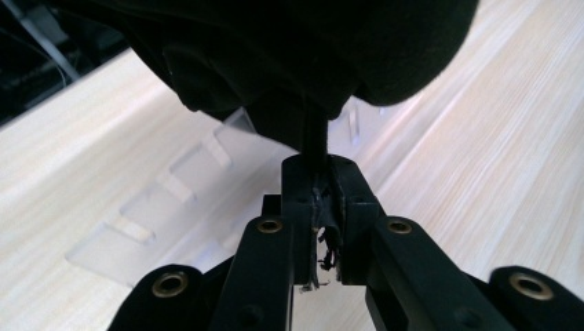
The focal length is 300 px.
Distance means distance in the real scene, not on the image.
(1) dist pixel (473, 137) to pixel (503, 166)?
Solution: roughly 3.4 centimetres
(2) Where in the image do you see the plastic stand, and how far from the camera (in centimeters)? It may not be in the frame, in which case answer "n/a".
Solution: (172, 200), 20.7 centimetres
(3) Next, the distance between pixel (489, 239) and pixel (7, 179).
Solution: roughly 45.0 centimetres
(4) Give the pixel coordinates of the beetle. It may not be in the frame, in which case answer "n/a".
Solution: n/a
